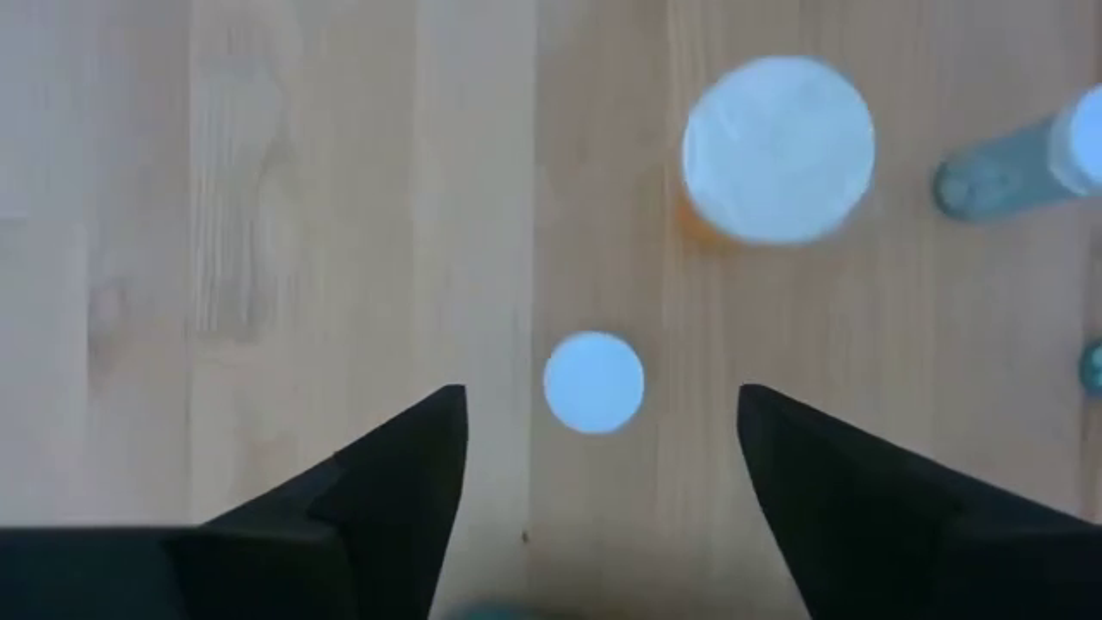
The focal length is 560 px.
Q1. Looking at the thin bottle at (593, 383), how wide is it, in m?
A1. From the image, the width of the thin bottle at (593, 383) is estimated at 0.026 m.

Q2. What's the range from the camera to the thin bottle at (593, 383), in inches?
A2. The depth of the thin bottle at (593, 383) is 5.6 in.

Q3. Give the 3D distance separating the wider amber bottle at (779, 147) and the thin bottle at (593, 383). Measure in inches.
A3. Going straight from the wider amber bottle at (779, 147) to the thin bottle at (593, 383) covers 2.9 in.

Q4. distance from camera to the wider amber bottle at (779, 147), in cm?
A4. Looking through the camera, the wider amber bottle at (779, 147) is about 13.1 cm away.

